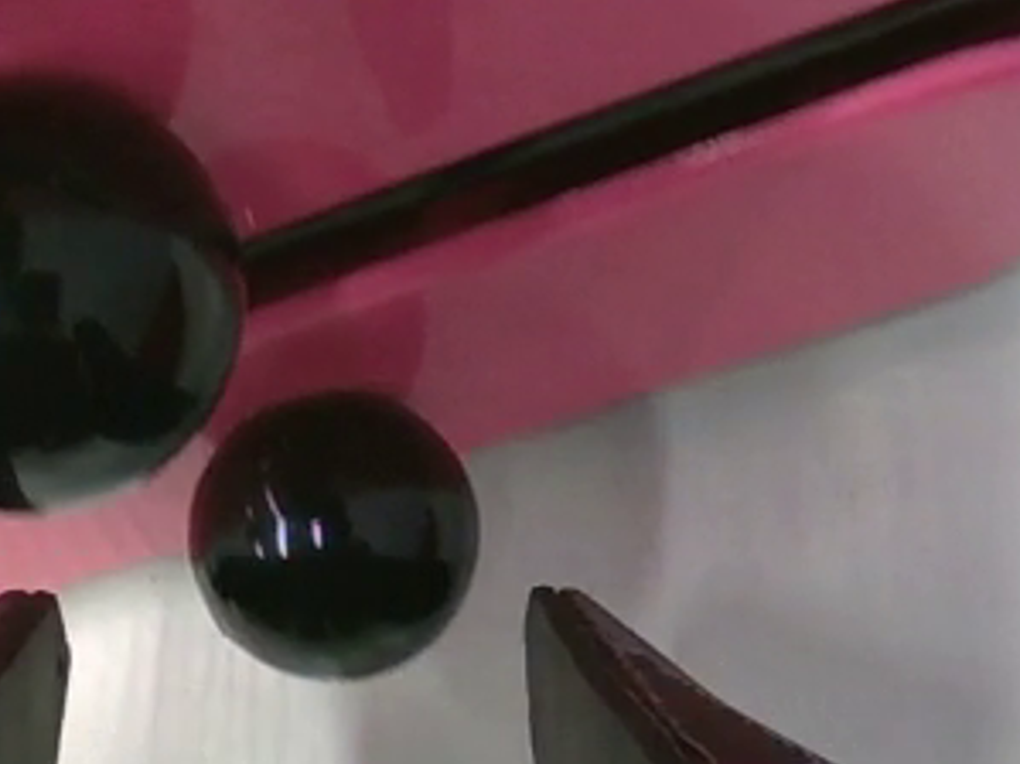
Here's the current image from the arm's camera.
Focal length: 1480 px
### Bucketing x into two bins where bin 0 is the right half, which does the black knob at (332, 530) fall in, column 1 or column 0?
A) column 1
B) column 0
A)

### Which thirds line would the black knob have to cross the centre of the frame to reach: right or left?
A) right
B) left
A)

